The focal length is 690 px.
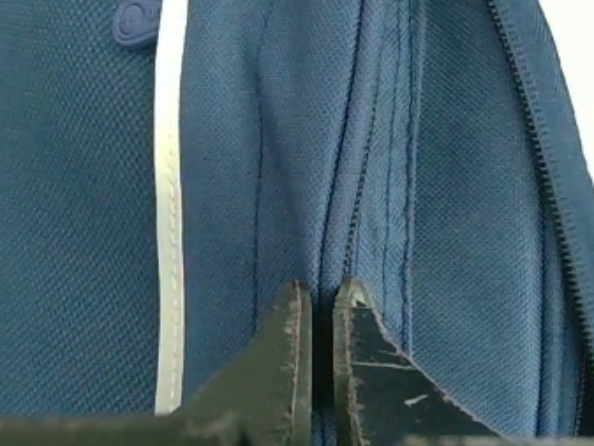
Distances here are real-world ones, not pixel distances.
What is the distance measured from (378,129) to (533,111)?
31 mm

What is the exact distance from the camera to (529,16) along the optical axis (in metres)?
0.133

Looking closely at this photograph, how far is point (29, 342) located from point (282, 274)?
0.077m

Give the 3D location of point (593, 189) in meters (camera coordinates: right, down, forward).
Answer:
(0.060, -0.007, 0.136)

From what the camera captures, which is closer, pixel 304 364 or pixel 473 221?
pixel 304 364

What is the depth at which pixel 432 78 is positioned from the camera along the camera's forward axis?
14.3 cm

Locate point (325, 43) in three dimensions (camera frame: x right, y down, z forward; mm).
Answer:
(6, -36, 136)

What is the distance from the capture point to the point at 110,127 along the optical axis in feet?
0.556

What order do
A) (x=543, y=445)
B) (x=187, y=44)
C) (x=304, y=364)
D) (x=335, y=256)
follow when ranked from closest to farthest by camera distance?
1. (x=543, y=445)
2. (x=304, y=364)
3. (x=335, y=256)
4. (x=187, y=44)

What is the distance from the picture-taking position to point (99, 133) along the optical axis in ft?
0.561

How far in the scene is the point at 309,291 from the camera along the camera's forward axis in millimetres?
130

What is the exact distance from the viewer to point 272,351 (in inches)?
4.03

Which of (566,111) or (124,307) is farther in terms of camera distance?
(124,307)

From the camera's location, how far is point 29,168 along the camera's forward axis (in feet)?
0.595

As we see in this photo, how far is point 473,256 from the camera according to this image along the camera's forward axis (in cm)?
13.9

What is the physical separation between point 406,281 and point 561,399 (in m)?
0.039

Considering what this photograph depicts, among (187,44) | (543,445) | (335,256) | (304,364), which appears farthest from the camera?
(187,44)

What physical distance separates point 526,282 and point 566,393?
2.5cm

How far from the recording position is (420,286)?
142 millimetres

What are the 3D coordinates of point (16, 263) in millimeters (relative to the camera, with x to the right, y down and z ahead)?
(-72, 10, 180)

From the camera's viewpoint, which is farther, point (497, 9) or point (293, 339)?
point (497, 9)

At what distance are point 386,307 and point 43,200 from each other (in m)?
0.095

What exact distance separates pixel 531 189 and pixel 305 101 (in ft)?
0.161
